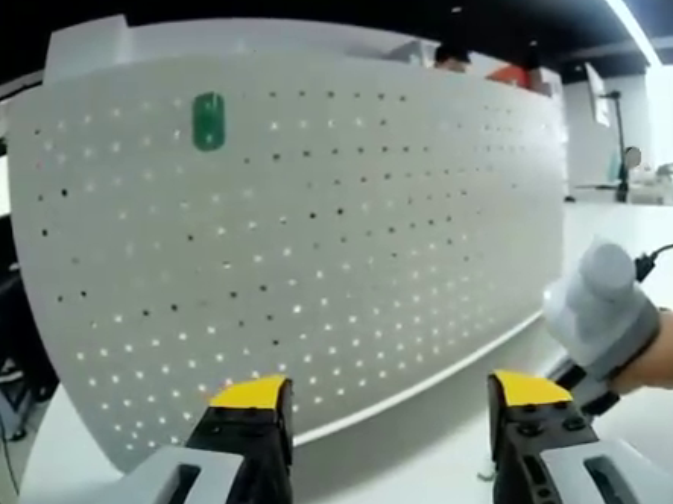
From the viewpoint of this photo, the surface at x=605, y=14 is one hundred ninety-four centimetres away.
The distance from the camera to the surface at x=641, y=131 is two hundred eighty centimetres.
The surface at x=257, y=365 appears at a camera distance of twenty-seven centimetres.
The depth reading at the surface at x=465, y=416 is thirty centimetres.
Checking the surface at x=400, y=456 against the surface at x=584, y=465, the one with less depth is the surface at x=584, y=465.
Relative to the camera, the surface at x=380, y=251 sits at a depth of thirty centimetres.
